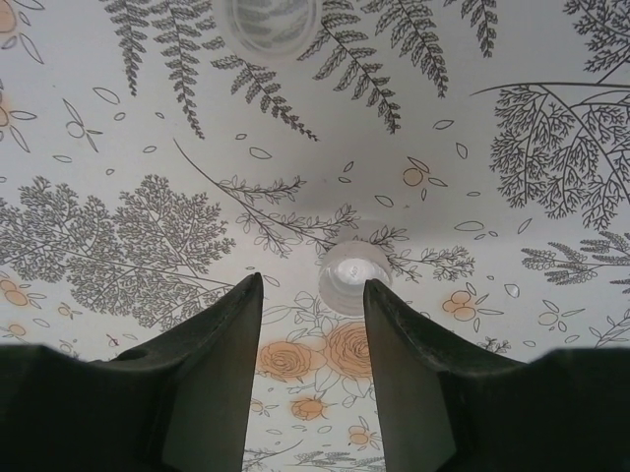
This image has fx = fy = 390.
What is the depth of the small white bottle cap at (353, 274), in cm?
17.2
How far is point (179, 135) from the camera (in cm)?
14.7
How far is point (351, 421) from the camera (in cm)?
22.0
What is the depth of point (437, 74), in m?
0.128
